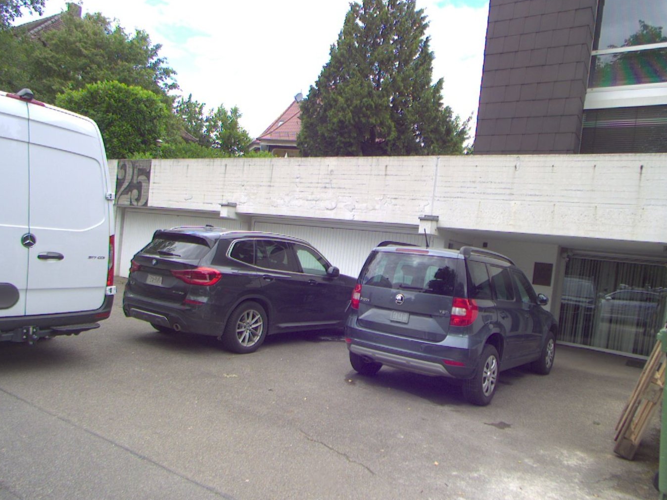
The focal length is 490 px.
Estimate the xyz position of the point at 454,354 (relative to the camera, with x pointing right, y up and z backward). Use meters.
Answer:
(1.25, -1.03, -4.90)

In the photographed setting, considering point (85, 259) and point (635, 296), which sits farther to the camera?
point (635, 296)

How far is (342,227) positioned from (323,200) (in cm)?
79

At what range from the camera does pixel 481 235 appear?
32.5 ft

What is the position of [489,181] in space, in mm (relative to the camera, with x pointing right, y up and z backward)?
(2812, 1190, -8755)

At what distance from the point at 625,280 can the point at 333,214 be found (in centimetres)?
630

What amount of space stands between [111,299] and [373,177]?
5953 mm

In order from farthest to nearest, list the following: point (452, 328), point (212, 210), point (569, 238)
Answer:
point (212, 210), point (569, 238), point (452, 328)

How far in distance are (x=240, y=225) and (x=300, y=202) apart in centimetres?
254

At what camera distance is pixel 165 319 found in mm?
6298

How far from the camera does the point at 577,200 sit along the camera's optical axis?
25.9ft

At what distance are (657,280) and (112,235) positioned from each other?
9895 millimetres

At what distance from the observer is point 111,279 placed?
572cm

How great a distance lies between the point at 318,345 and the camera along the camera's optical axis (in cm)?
794

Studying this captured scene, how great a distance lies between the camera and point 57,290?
16.9 ft

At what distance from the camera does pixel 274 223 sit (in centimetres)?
1241

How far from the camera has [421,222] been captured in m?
9.16

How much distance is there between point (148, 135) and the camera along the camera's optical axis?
16.2 metres

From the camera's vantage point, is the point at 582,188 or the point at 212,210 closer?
the point at 582,188

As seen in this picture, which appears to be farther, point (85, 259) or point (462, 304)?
point (85, 259)

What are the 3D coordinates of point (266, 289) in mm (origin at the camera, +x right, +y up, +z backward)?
(-919, -534, -6853)

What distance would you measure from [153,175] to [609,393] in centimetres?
1247

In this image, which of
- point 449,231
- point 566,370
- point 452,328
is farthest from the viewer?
point 449,231
